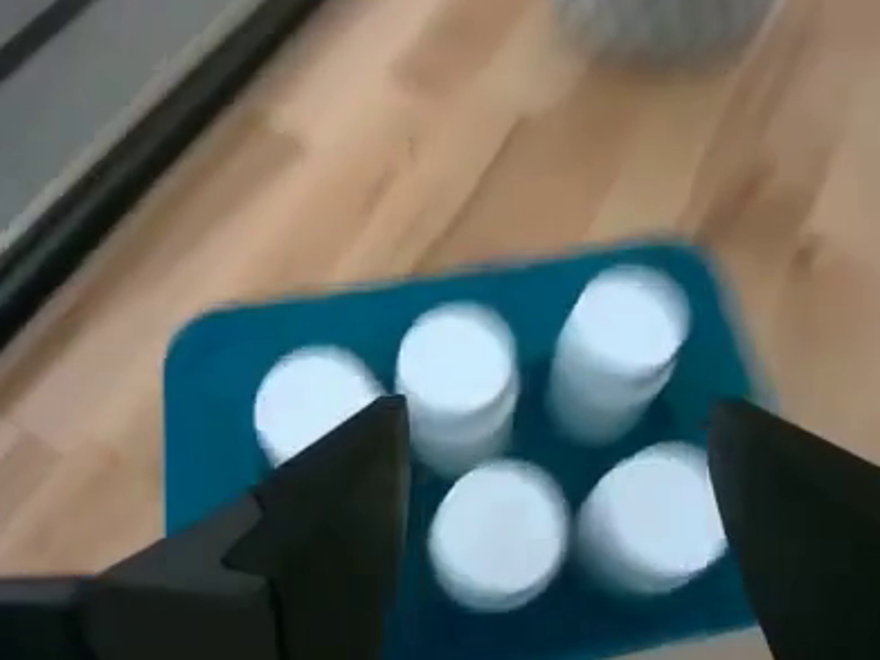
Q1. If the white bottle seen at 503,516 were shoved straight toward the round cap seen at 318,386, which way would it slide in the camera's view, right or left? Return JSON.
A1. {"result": "left"}

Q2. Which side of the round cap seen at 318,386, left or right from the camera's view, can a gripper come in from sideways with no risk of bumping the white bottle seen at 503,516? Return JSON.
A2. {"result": "left"}

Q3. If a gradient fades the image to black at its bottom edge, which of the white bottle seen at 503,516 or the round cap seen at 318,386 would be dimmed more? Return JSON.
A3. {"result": "the white bottle"}

